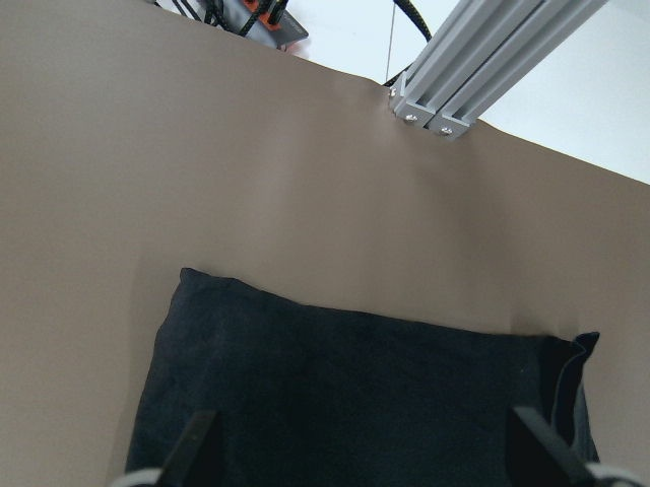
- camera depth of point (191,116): 33.8 centimeters
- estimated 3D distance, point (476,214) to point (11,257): 32.9 centimeters
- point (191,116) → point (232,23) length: 13.8 centimeters
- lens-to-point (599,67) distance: 65.3 centimeters
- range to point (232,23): 42.5 centimeters
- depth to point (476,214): 39.1 centimeters
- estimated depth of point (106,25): 34.0 centimeters
